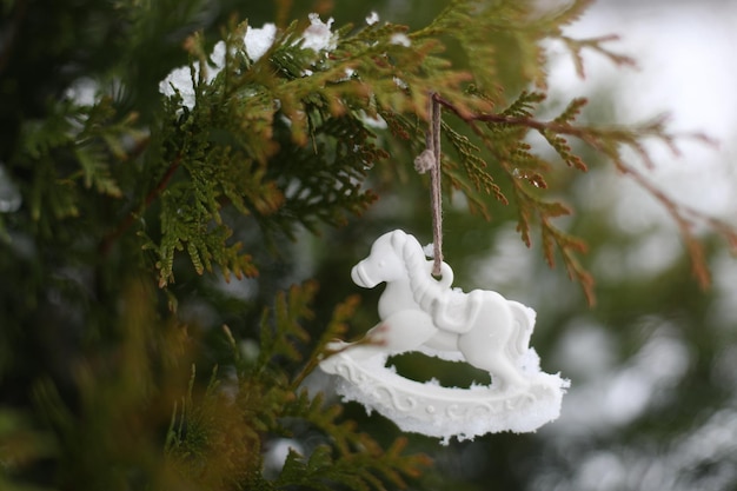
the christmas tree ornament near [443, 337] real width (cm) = 6.0
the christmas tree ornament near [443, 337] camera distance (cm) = 36.7
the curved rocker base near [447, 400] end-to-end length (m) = 0.072
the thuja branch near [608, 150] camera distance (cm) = 32.2
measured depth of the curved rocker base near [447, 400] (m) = 0.368
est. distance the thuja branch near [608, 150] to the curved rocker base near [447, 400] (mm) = 94
